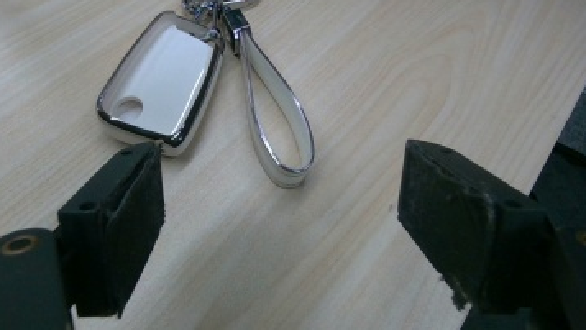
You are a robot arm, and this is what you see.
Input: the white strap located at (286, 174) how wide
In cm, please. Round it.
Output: 2 cm.
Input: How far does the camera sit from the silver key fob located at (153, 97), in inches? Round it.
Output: 6 in.
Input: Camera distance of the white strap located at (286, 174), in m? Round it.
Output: 0.14 m.
